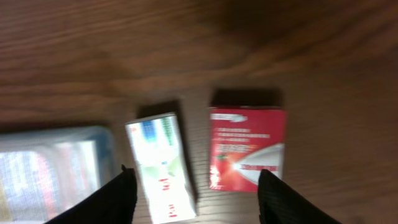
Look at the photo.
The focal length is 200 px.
[request] Is the pointing axis of your fingers within 1 inch of the red box @ (247, 148)?
[reply] no
[request] Need the left-right offset of the white box @ (160, 165) wrt the fingertips. Use a full sentence.
[reply] Measured left/right from the fingertips, the white box @ (160, 165) sits 1.6 inches to the left.
